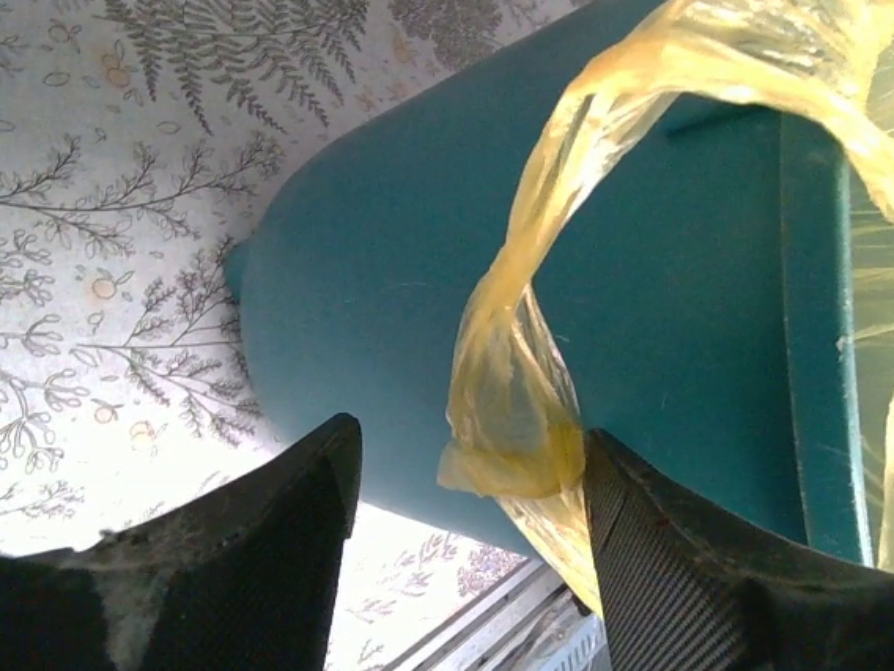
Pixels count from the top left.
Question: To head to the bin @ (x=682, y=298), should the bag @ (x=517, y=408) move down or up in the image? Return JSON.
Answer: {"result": "up"}

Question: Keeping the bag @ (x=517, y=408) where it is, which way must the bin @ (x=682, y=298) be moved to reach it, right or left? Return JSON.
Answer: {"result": "left"}

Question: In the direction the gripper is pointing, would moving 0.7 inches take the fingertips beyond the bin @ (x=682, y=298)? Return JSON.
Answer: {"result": true}

